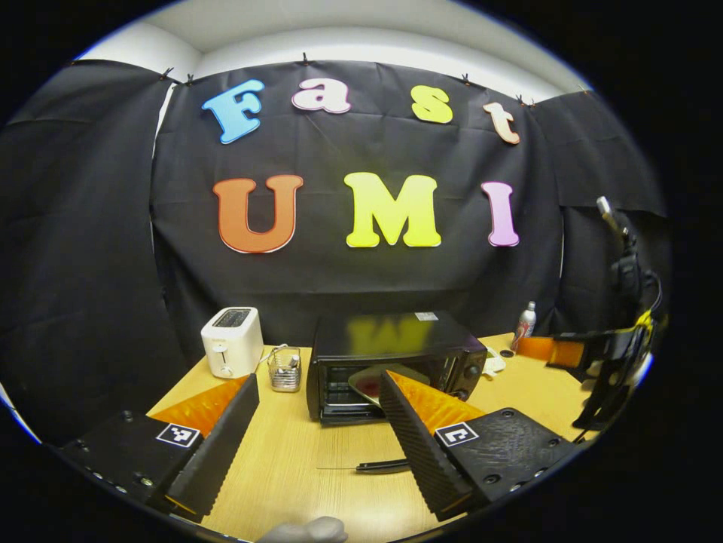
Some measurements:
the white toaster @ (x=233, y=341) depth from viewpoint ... 18.1 in
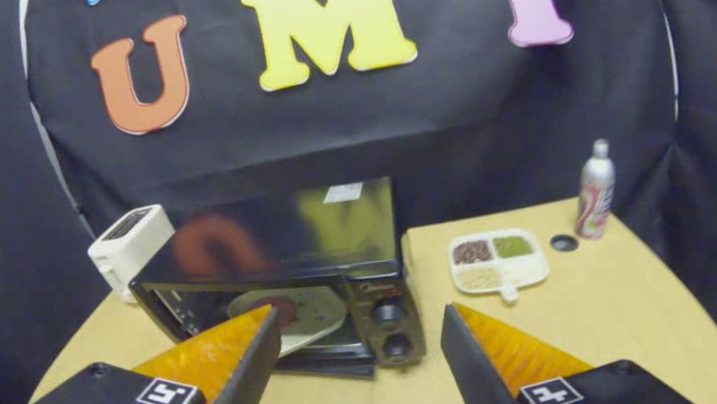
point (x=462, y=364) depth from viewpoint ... 4.4 in
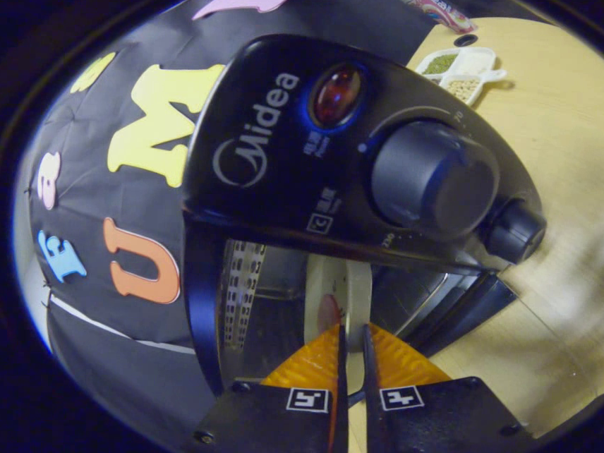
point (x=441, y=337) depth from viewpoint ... 5.3 in
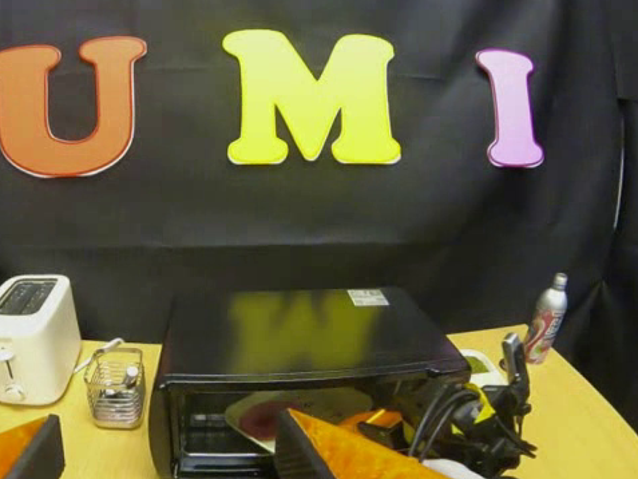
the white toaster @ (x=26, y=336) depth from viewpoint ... 16.8 in
